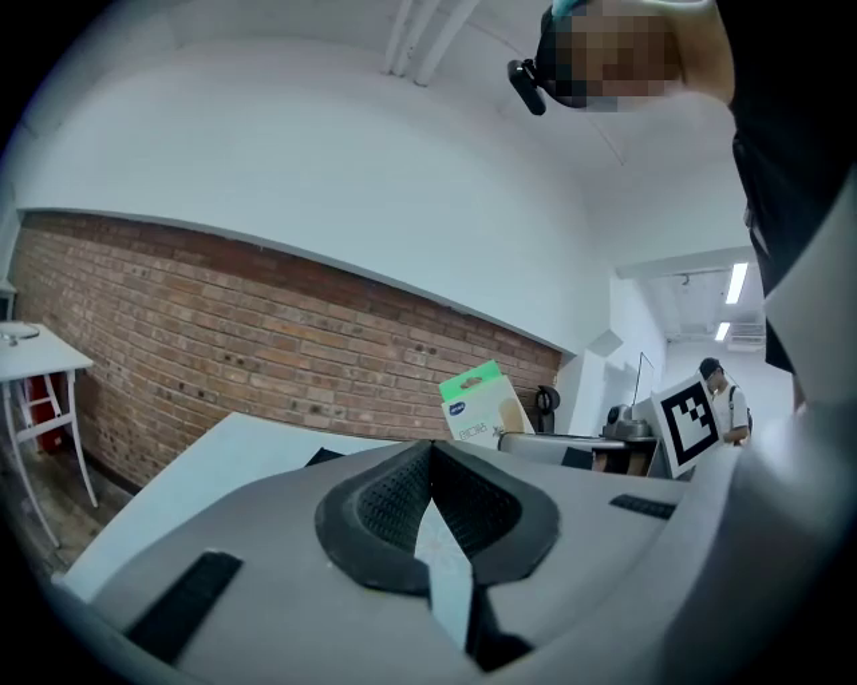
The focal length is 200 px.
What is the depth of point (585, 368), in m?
1.201
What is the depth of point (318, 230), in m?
0.606
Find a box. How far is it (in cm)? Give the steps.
Pixel: (484, 407)
Edges: (448, 422), (516, 395)
Size in pixels = √((516 − 448)² + (422 − 395)²) = 73 px
Physical size ≈ 7.0 cm
Distance from the camera = focal length × physical size ÷ size in pixels = 200 × 7.0 ÷ 73 = 19.2 cm
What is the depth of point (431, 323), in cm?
93.7
